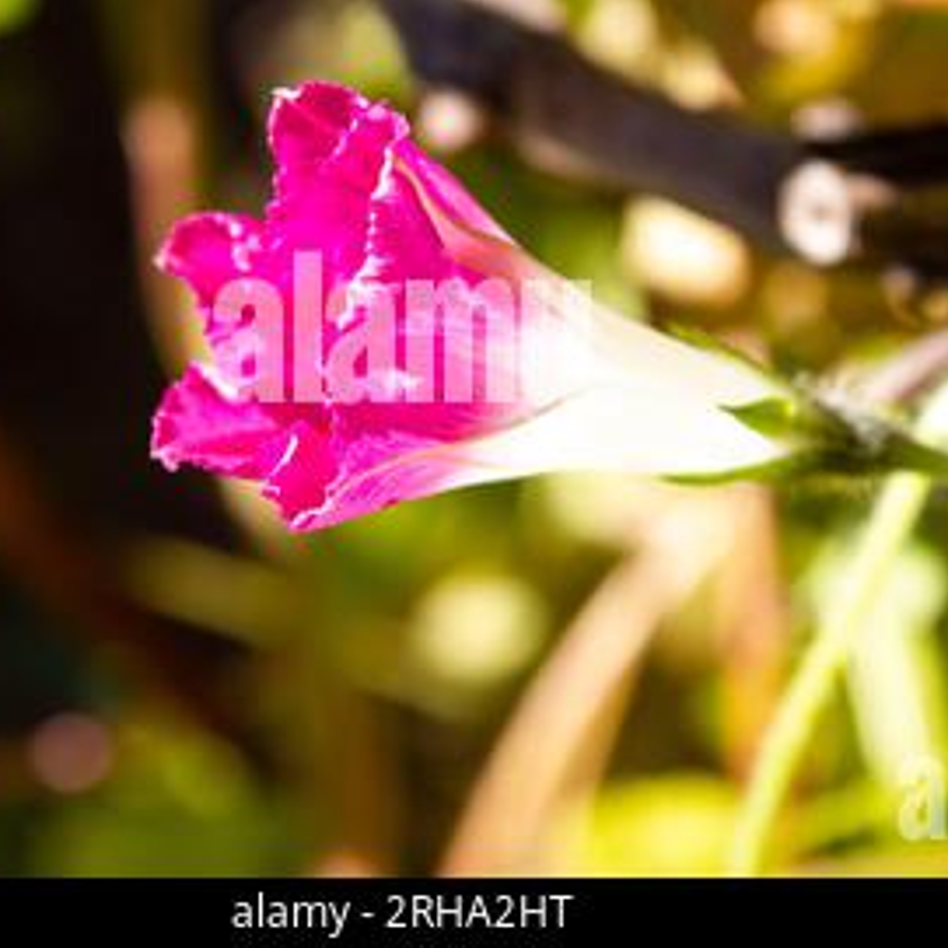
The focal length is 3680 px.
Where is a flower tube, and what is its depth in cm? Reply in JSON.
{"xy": [418, 344], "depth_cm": 24.2}
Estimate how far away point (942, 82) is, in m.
0.35
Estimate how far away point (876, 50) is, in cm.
34.9
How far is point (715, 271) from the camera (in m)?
0.37
